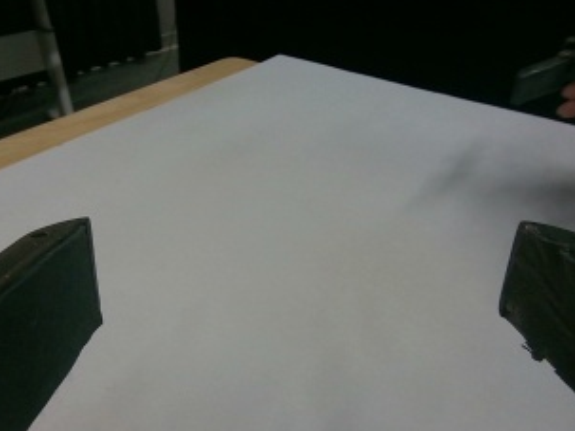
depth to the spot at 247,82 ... 56.2 cm
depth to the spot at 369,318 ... 26.0 cm
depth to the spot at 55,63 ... 152.5 cm
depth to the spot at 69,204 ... 32.3 cm
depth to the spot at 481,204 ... 37.0 cm
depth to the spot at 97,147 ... 39.5 cm
